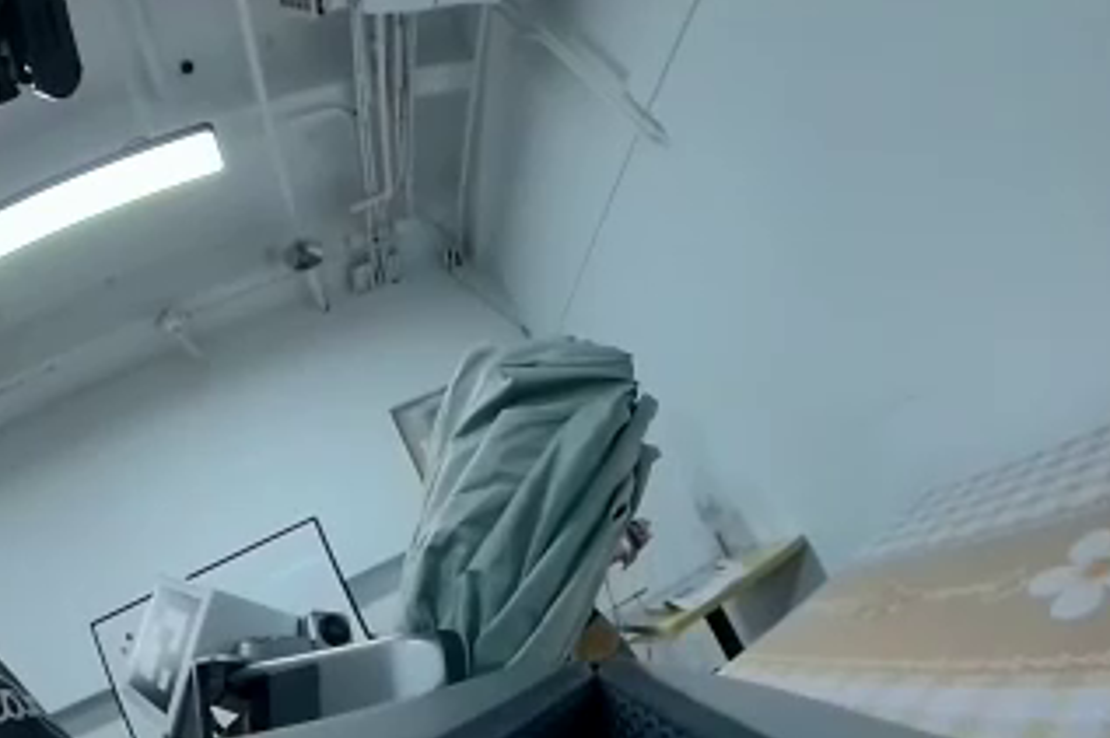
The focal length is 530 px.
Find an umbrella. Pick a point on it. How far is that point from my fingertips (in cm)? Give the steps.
Where the fingertips would meet: pixel (569, 648), depth ≈ 10.7 cm
Umbrella: pixel (533, 491), depth ≈ 16.3 cm
Forward = object depth - fingertip depth = 16.3 - 10.7 = 5.6 cm
Right of the fingertips ≈ -1.4 cm
Down from the fingertips ≈ -2.4 cm
Distance = √(forward² + right² + down²) = √(5.6² + (-1.4)² + (-2.4)²) = 6.3 cm
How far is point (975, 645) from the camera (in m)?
0.482
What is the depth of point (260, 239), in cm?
189.2
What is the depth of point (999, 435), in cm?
96.4
